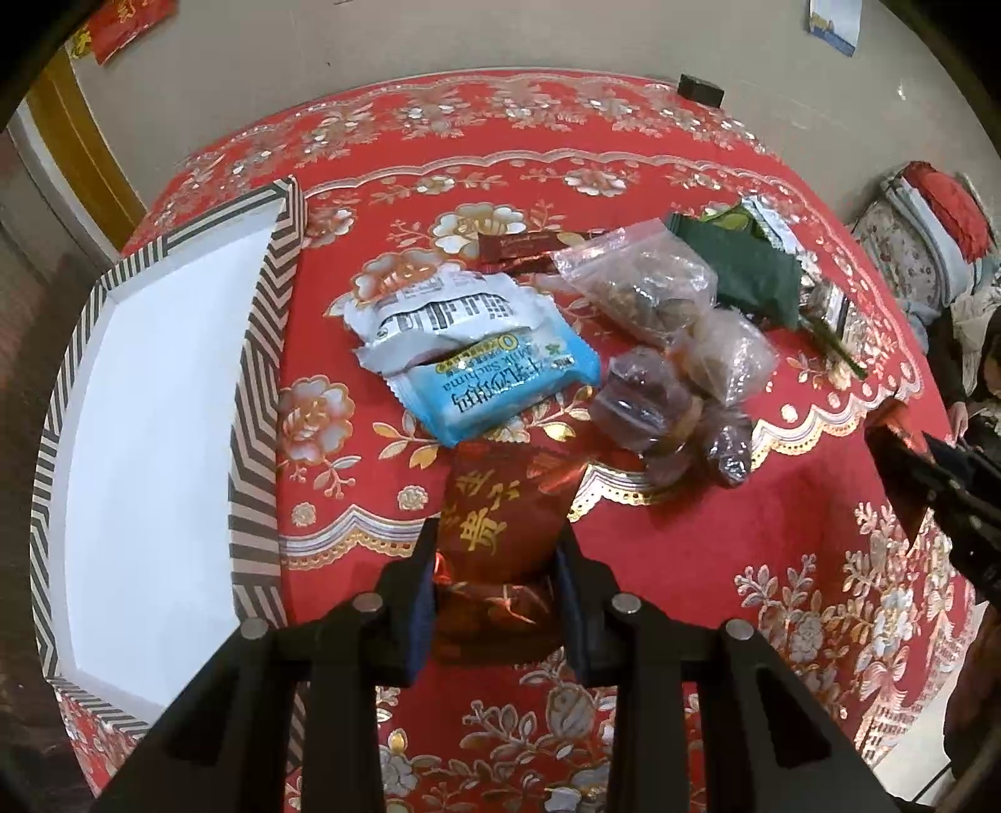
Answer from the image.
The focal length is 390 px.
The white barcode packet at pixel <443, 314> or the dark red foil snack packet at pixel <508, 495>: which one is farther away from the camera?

the white barcode packet

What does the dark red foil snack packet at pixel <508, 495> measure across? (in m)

0.03 metres

